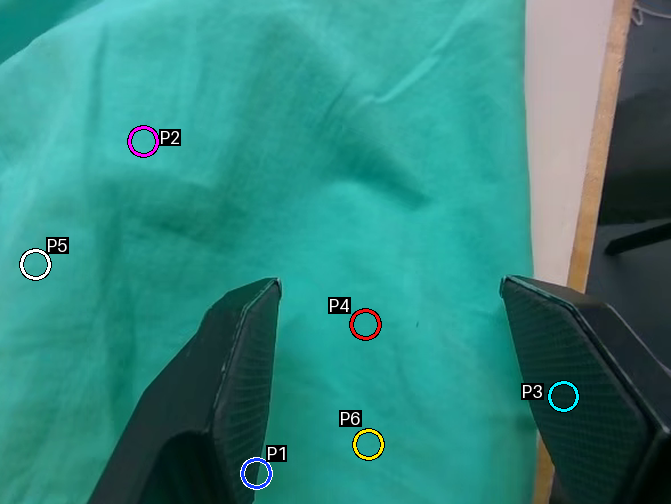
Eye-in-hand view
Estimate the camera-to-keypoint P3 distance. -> approx. 7.4 cm
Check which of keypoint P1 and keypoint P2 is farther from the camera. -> keypoint P2
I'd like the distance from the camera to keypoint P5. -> approx. 8.8 cm
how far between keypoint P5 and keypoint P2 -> approx. 3.3 cm
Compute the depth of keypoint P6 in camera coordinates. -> approx. 9.9 cm
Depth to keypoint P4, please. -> approx. 10.6 cm
